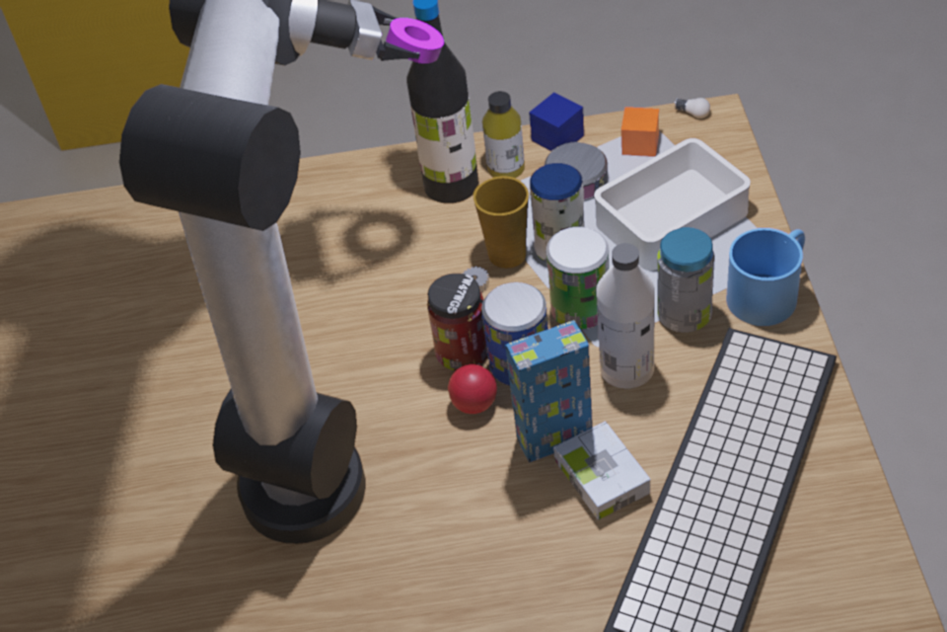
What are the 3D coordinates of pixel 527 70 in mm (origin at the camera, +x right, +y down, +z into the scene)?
(128, -585, 3270)

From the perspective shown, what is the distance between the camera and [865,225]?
2.835m

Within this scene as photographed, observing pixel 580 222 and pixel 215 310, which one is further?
pixel 580 222

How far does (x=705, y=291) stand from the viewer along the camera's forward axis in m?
1.606

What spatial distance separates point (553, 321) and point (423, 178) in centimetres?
29.3

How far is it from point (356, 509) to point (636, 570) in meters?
0.318

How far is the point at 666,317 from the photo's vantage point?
5.396 feet

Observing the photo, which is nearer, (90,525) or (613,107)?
(90,525)

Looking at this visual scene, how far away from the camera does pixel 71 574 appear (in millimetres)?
1511

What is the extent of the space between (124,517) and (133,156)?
54.3 centimetres

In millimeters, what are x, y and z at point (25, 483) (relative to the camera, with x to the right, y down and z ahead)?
(-523, 195, 1600)

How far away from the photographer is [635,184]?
1.788m

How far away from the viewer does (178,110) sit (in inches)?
45.85

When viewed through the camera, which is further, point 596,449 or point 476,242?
point 476,242

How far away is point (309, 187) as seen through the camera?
6.204ft

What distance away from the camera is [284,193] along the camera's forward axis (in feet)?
3.992

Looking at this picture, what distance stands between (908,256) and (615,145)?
1.120m
